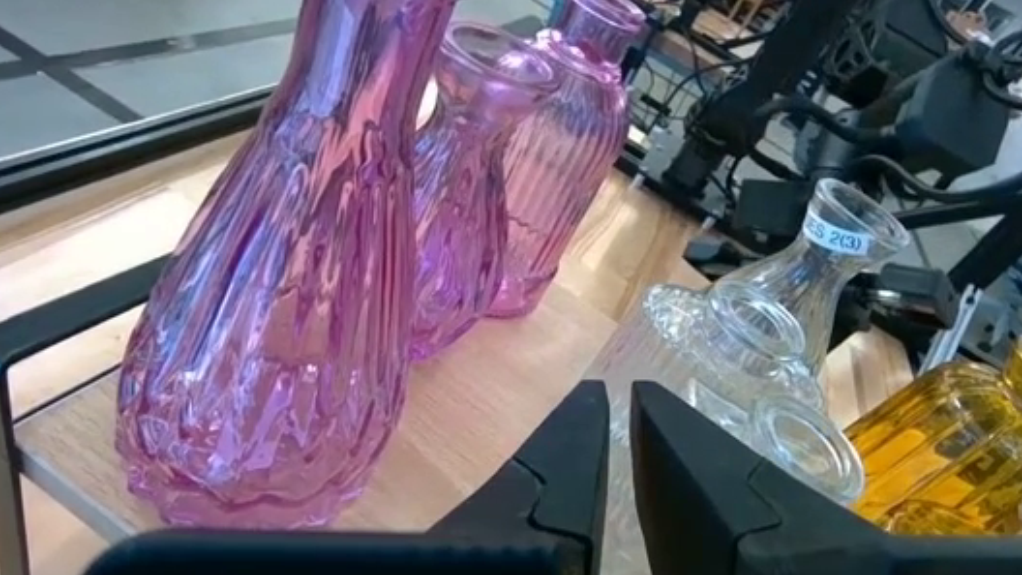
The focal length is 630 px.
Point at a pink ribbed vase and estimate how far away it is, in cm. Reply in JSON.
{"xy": [492, 74], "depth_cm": 17.4}
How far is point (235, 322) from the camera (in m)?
0.129
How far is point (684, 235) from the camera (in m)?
0.777
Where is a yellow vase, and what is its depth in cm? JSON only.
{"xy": [964, 442], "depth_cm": 19.5}
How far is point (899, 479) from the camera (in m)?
0.207
